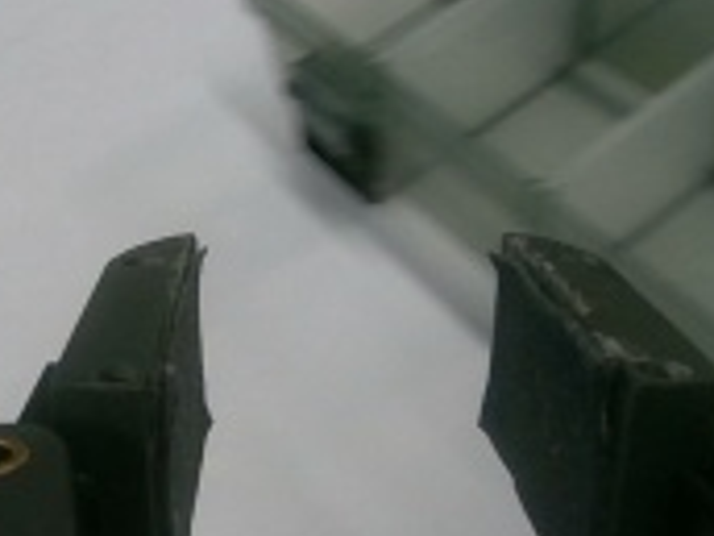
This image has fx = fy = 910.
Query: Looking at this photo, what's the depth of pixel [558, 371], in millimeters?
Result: 89 mm
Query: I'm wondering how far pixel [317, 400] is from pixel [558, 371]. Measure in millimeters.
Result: 111 mm
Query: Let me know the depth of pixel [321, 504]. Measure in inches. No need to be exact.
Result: 7 in
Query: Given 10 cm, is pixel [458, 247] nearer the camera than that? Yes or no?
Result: No
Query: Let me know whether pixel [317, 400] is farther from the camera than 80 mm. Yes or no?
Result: Yes
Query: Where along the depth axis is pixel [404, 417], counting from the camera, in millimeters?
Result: 190 mm
